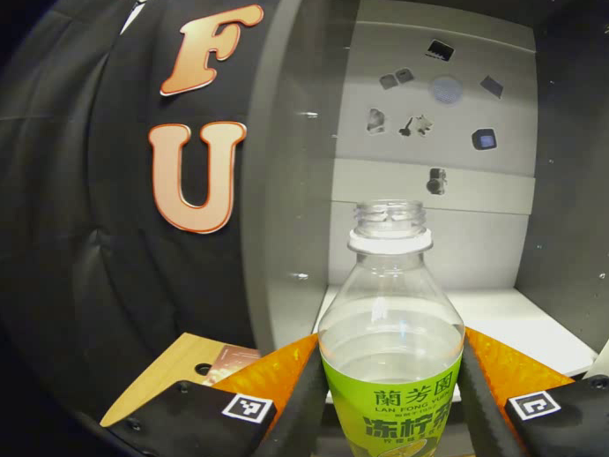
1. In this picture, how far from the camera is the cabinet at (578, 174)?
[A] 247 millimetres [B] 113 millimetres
[A] 247 millimetres
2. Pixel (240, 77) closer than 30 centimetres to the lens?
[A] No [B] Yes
[A] No
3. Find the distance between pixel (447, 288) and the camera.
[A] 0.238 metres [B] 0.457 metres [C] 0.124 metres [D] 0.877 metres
[B] 0.457 metres
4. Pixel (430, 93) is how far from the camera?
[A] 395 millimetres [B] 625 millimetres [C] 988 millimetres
[A] 395 millimetres
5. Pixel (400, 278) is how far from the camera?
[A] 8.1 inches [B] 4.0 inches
[B] 4.0 inches
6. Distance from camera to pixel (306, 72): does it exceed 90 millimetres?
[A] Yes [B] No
[A] Yes
